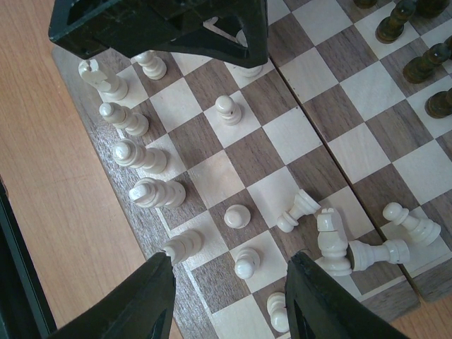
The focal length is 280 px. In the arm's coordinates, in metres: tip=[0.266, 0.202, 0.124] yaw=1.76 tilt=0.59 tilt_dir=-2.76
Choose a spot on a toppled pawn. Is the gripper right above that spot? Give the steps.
Toppled pawn: pixel (419, 68)
Spot straight below the gripper: (247, 238)
Error right in the image ≈ 0.105 m
Error up in the image ≈ 0.104 m
Image right, in the arm's axes = (cos(yaw), sin(yaw)) = (cos(1.76), sin(1.76)) = (-0.188, 0.982)
Image up, in the arm's axes = (-sin(yaw), cos(yaw)) = (-0.982, -0.188)
Move = error right × image right + error up × image up = 0.105 × (-0.188, 0.982) + 0.104 × (-0.982, -0.188) = (-0.122, 0.084) m
Target = tip + move = (0.266, 0.202) + (-0.122, 0.084) = (0.144, 0.286) m
Length of the move = √((-0.122)² + 0.084²) = 0.148 m
Lined up (within 0.02 m)? 0.148 ≥ 0.02, so no
